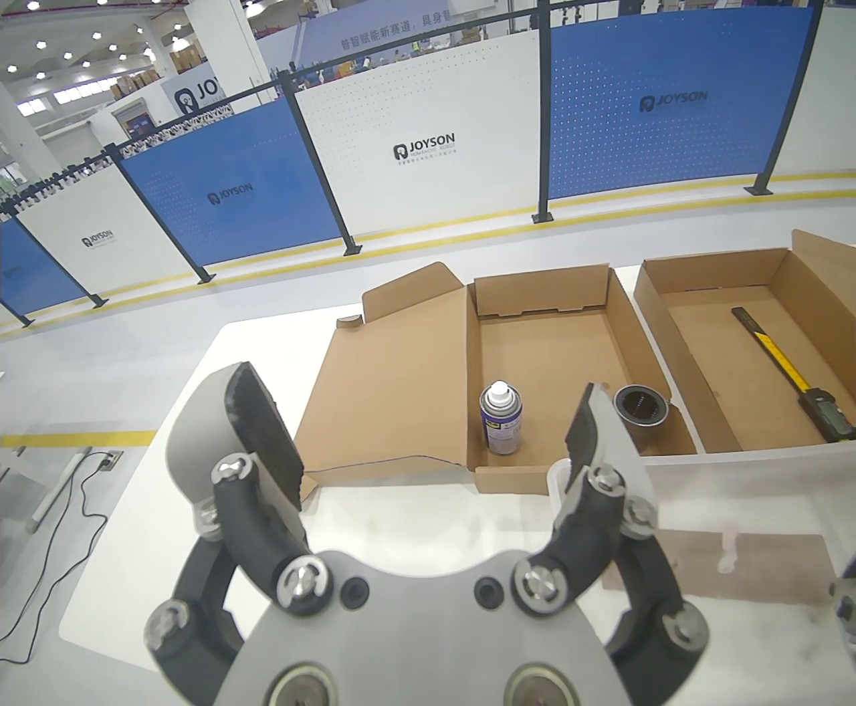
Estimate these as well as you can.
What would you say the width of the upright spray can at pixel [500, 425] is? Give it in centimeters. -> Approximately 4.4 centimeters.
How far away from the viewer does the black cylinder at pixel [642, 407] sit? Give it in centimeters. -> It's roughly 33.0 centimeters from the lens.
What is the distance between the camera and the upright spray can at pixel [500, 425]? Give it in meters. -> I'd estimate 0.333 meters.
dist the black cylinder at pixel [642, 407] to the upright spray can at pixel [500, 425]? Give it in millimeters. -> Looks like 151 millimeters.
